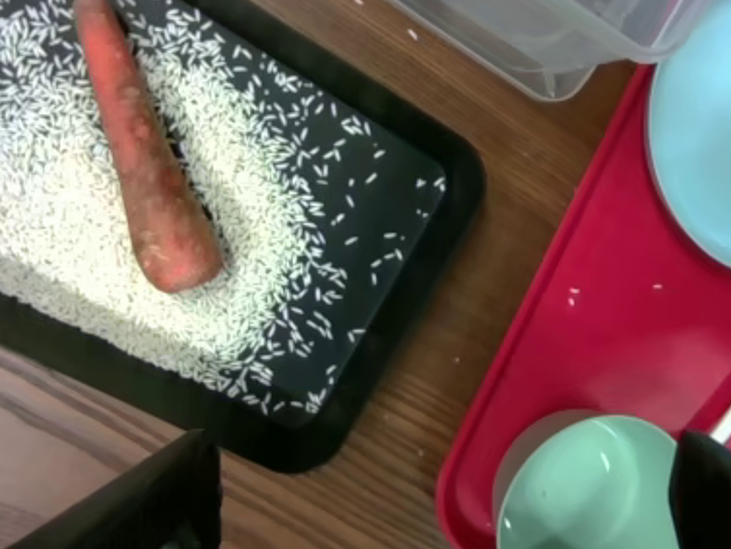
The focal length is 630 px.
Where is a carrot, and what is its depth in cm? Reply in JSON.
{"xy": [175, 247], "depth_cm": 28.3}
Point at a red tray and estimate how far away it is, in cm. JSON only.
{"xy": [646, 328], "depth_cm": 38.8}
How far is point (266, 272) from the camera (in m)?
0.330
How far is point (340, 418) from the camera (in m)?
0.330
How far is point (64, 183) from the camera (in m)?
0.302
